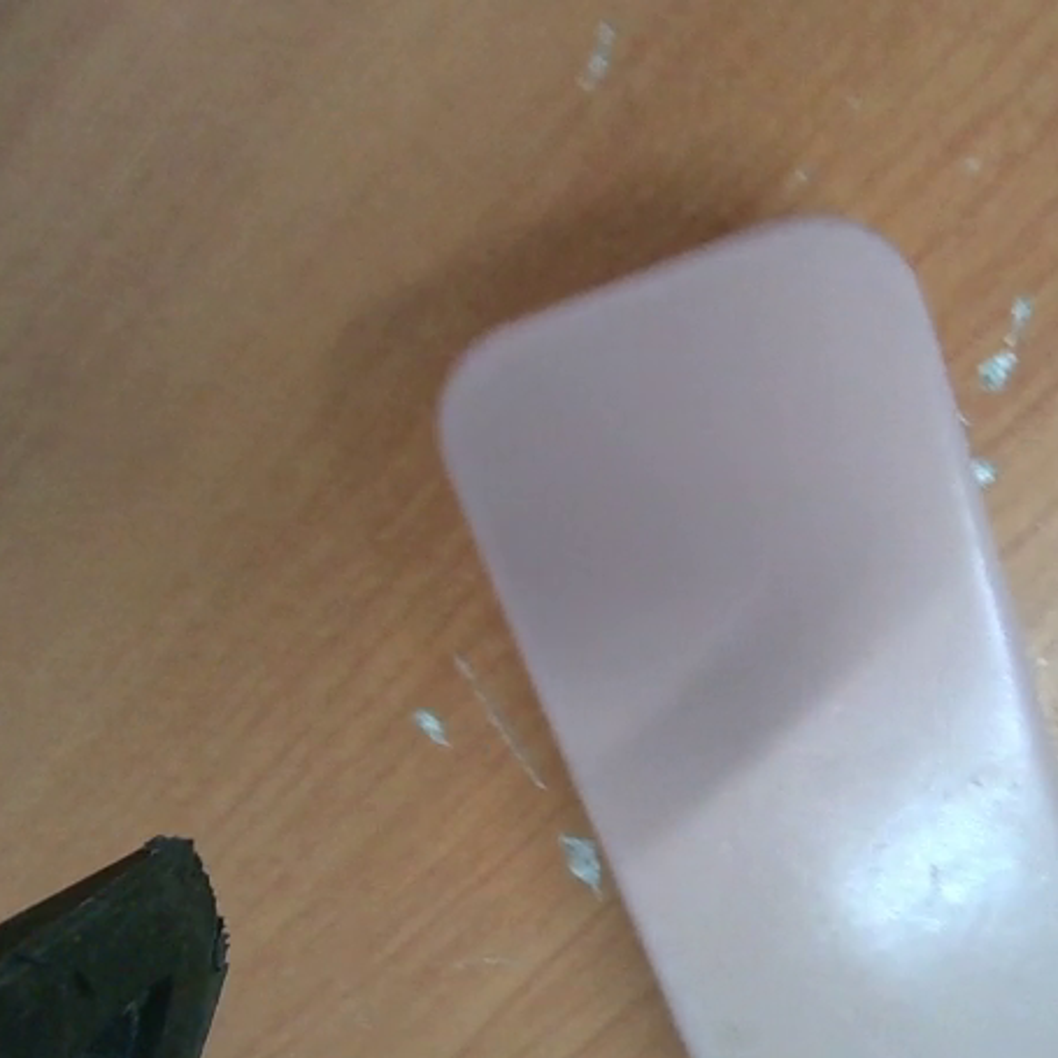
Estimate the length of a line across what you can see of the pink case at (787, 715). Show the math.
Physical size ≈ 6.6 cm
Opposite edges: (577, 780), (1015, 646)
Apparent size = sqrt((1015 - 577)^2 + (780 - 646)^2) = 458 px
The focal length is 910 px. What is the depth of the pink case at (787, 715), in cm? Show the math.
Depth = focal length * physical size / apparent size = 910 * 6.6 / 458 = 13.1 cm
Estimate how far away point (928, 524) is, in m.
0.124
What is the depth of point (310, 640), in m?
0.163
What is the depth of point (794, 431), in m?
0.122
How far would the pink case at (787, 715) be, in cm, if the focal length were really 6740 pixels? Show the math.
Depth = focal length * physical size / apparent size = 6740 * 6.6 / 458 = 97.1 cm
